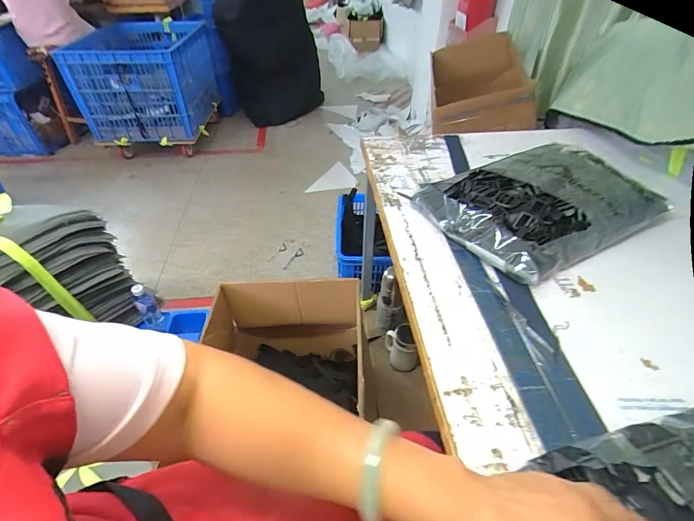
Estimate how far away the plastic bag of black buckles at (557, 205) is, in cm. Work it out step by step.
Opposite edges: (413, 197), (671, 208)
Real span: about 45.4 cm
Span in the image = sqrt((671 - 413)^2 + (208 - 197)^2) = 258 px
Focal length: about 370 px
Distance = focal length * real span / span in the image = 370 * 45.4 / 258 = 65.1 cm
